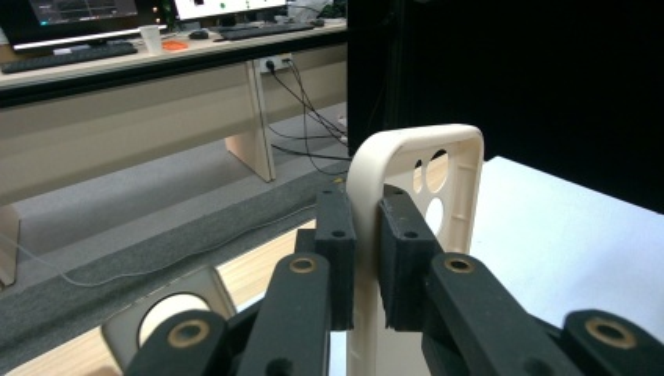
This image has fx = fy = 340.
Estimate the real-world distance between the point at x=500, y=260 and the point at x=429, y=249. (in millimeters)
418 millimeters
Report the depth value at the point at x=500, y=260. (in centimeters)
43.7 centimeters
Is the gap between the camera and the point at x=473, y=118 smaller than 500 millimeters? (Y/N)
N
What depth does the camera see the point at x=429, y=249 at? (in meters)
0.077 meters
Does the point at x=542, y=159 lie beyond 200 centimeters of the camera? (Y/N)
N
